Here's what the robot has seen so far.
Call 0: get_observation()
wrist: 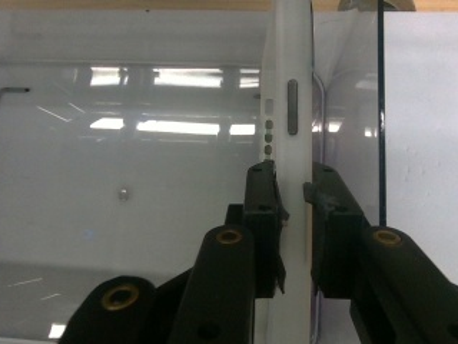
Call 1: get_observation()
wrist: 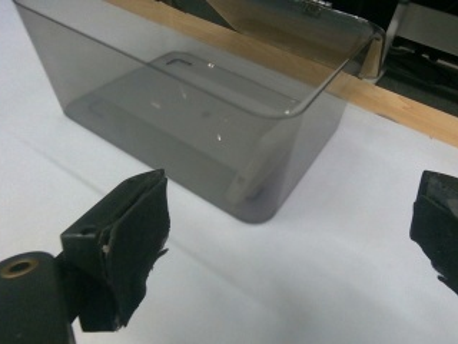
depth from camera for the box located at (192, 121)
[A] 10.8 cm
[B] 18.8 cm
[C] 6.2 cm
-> [B] 18.8 cm
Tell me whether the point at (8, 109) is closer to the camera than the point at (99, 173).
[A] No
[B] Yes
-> [A] No
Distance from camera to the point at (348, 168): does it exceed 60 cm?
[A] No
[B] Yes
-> [A] No
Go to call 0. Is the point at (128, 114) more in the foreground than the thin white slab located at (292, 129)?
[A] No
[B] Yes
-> [A] No
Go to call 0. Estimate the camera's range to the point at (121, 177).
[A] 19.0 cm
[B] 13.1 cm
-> [A] 19.0 cm
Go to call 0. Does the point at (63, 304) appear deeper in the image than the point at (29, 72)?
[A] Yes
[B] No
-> [B] No
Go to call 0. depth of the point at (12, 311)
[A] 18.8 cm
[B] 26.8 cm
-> [A] 18.8 cm
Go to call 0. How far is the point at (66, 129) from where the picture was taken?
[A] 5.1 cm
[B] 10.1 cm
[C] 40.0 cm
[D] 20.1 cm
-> [D] 20.1 cm
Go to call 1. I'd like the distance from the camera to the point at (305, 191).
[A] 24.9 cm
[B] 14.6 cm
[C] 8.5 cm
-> [A] 24.9 cm
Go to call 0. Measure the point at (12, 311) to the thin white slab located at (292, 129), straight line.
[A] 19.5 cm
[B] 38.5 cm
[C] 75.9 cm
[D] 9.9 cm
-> [A] 19.5 cm
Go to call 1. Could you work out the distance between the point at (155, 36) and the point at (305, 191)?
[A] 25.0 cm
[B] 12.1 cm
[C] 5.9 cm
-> [A] 25.0 cm
